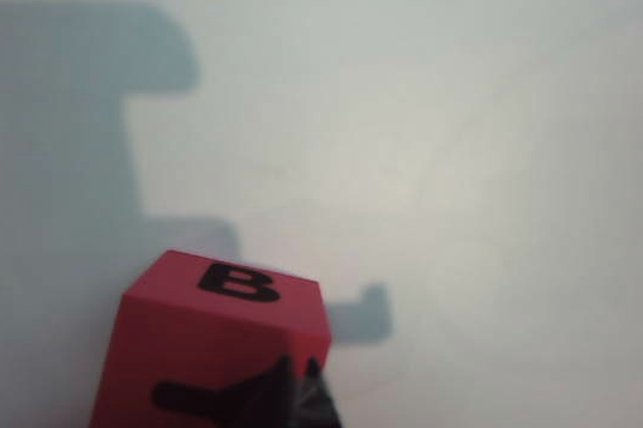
what's the forward distance to the red block from the fingertips along the gripper's pointing direction
In cm, please. No need to be exact. Spell it out.

three centimetres

Camera view: the red block left or right of the gripper?

left

